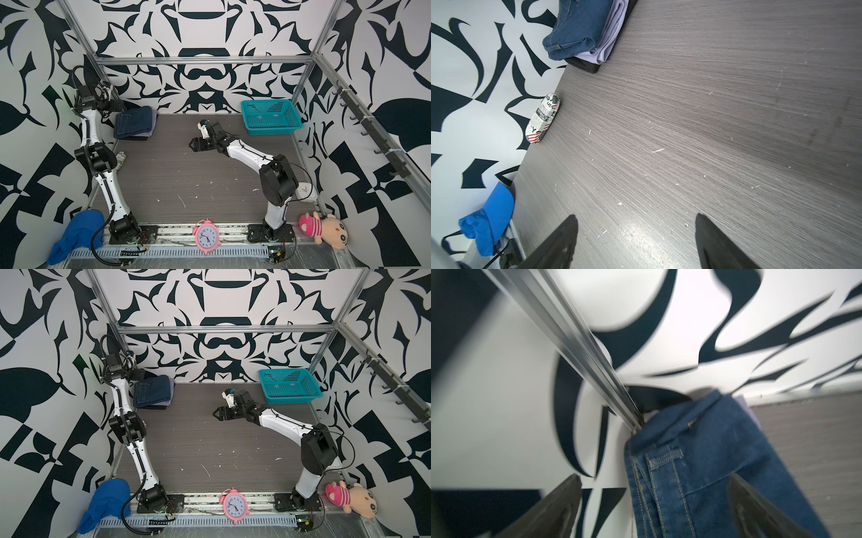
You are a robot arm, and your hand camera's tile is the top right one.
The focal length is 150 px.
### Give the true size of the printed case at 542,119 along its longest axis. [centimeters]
15.8 cm

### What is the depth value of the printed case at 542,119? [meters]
0.441 m

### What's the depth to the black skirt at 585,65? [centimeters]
41.7 cm

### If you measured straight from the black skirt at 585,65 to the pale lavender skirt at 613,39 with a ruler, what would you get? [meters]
0.102 m

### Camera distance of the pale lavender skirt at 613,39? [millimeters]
377 mm

